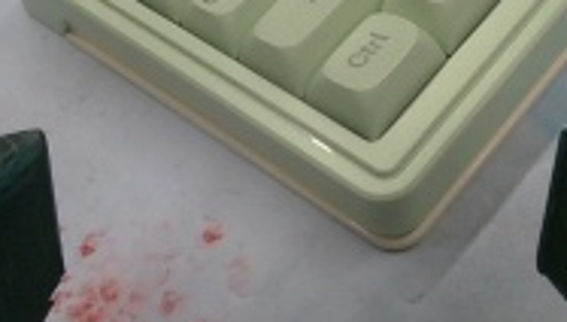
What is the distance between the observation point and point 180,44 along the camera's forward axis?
0.482ft

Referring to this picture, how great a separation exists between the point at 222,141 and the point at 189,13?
1.21 inches

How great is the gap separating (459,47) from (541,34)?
0.015 metres

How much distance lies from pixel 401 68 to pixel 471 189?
32 mm

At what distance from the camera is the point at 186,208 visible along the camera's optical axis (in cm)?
15.5

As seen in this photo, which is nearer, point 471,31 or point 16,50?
point 471,31

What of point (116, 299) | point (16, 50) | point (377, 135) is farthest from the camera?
point (16, 50)

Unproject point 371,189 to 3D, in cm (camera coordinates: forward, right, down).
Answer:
(12.1, 1.6, 0.5)

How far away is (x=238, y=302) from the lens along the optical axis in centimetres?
13.9

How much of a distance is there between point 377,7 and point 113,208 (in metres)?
0.078

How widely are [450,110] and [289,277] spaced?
0.155ft

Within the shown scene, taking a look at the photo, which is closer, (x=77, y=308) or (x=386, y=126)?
(x=386, y=126)

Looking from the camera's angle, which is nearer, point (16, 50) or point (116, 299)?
point (116, 299)

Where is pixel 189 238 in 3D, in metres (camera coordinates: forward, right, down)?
(0.151, -0.022, 0.018)

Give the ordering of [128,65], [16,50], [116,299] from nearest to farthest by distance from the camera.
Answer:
1. [116,299]
2. [128,65]
3. [16,50]

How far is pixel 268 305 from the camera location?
13.6cm

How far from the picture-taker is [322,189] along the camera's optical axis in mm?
134

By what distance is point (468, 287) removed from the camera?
4.99 inches

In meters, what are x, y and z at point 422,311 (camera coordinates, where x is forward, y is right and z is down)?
(0.127, 0.027, 0.029)

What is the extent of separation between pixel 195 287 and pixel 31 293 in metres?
0.055

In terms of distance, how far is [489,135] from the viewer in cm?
13.4

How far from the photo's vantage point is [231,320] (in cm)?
13.7

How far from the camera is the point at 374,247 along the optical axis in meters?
0.136
